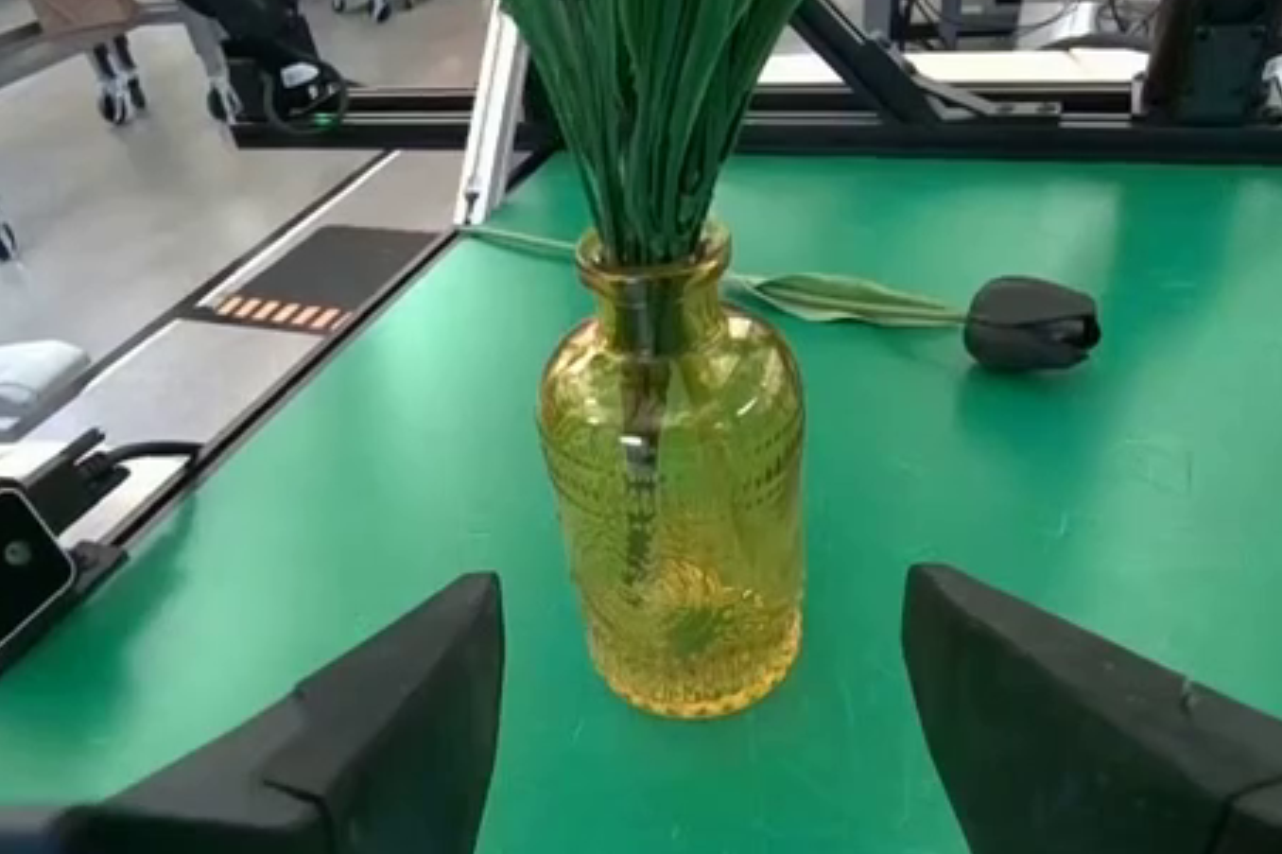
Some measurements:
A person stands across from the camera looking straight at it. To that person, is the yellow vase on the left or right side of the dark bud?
Right.

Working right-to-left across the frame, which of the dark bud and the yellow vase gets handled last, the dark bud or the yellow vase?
The yellow vase.

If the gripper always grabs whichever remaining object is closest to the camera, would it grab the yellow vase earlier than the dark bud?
Yes.

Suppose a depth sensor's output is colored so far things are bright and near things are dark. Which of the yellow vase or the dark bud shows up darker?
The yellow vase.

